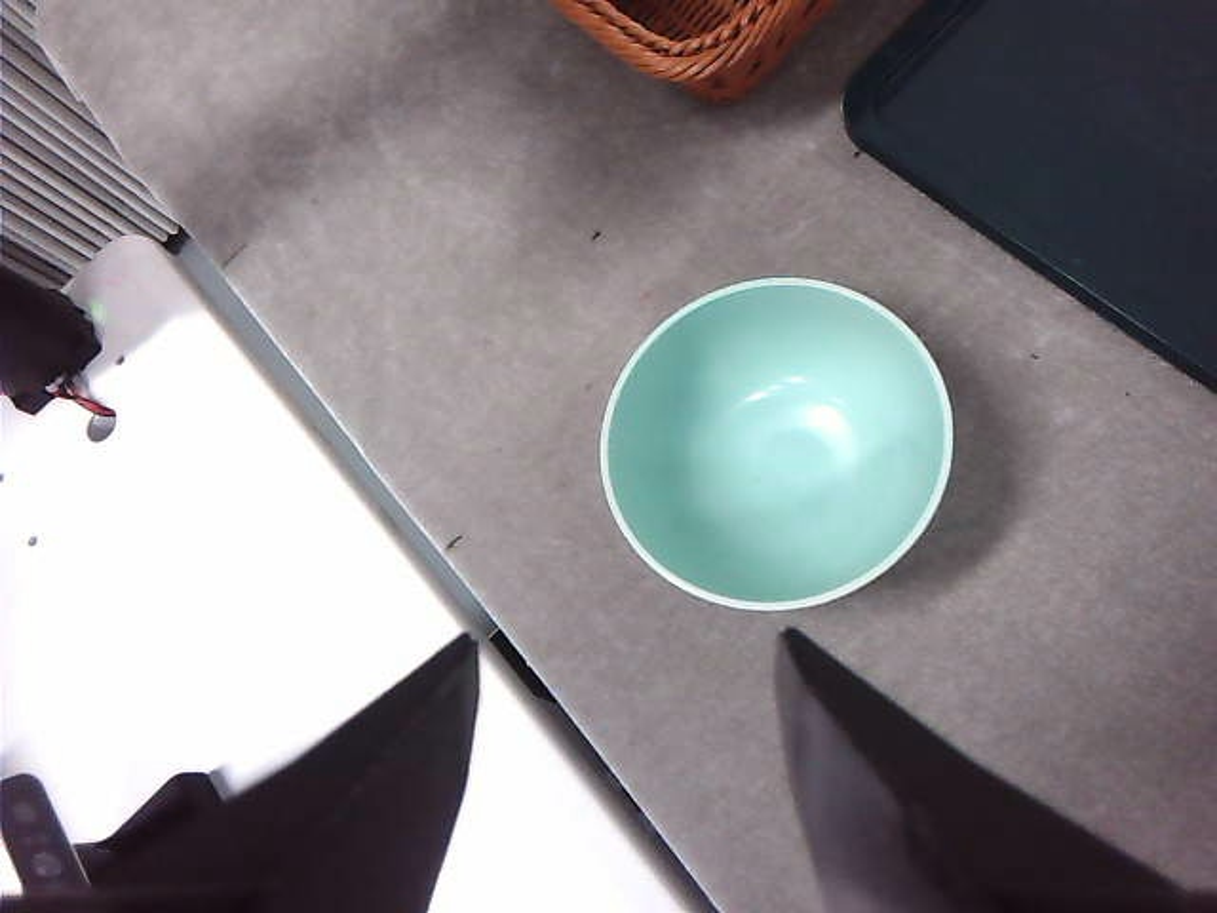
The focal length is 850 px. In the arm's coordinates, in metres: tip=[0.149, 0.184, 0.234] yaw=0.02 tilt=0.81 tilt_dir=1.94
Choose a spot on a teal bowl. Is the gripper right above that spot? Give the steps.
Teal bowl: at (774, 436)
Going straight down, the gripper lands at: (818, 744)
Error right in the image ≈ -0.008 m
Error up in the image ≈ 0.117 m
Image right, in the arm's axes = (cos(yaw), sin(yaw)) = (cos(0.02), sin(0.02)) = (1.000, 0.020)
Image up, in the arm's axes = (-sin(yaw), cos(yaw)) = (-0.020, 1.000)
Move = error right × image right + error up × image up = -0.008 × (1.000, 0.020) + 0.117 × (-0.020, 1.000) = (-0.010, 0.117) m
Target = tip + move = (0.149, 0.184) + (-0.010, 0.117) = (0.139, 0.301) m
Length of the move = √((-0.010)² + 0.117²) = 0.117 m
Lined up (within 0.02 m)? 0.117 ≥ 0.02, so no
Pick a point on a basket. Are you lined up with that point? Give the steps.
Basket: at (715, 48)
Going straight down, the gripper lands at: (818, 744)
Error right in the image ≈ -0.013 m
Error up in the image ≈ 0.259 m
Image right, in the arm's axes = (cos(yaw), sin(yaw)) = (cos(0.02), sin(0.02)) = (1.000, 0.020)
Image up, in the arm's axes = (-sin(yaw), cos(yaw)) = (-0.020, 1.000)
Move = error right × image right + error up × image up = -0.013 × (1.000, 0.020) + 0.259 × (-0.020, 1.000) = (-0.018, 0.259) m
Target = tip + move = (0.149, 0.184) + (-0.018, 0.259) = (0.131, 0.443) m
Length of the move = √((-0.018)² + 0.259²) = 0.260 m
Lined up (within 0.02 m)? 0.260 ≥ 0.02, so no
